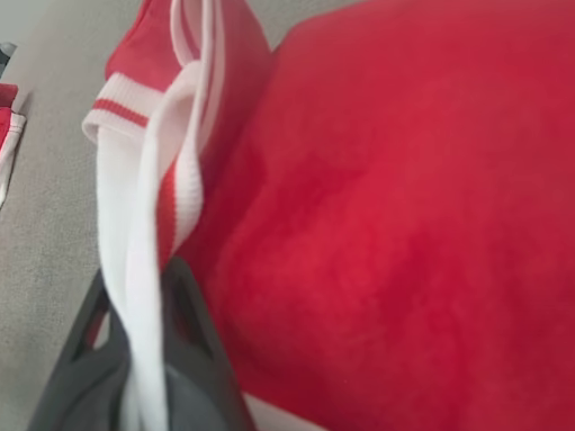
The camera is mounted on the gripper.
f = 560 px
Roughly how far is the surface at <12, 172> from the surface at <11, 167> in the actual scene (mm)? 6
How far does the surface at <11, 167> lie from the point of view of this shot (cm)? 40.2
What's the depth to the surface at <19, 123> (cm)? 41.0
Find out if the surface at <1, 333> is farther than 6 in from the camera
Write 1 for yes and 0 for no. 1
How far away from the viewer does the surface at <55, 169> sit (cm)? 33.7
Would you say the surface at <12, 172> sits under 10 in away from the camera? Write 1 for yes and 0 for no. 0
